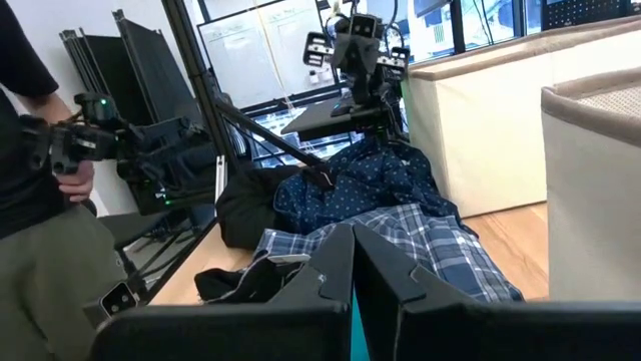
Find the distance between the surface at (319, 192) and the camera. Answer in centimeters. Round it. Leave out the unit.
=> 50
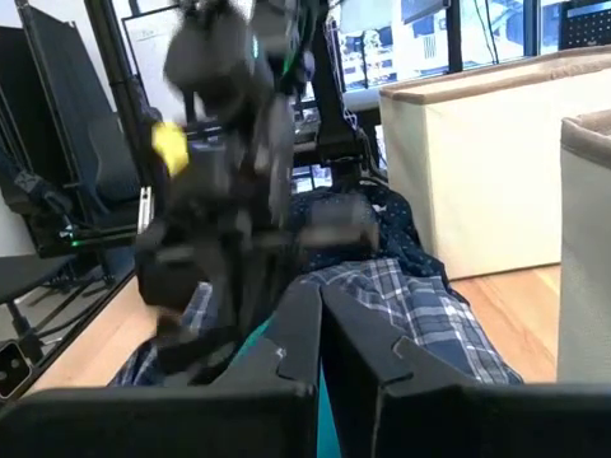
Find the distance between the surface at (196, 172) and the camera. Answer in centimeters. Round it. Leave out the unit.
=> 27
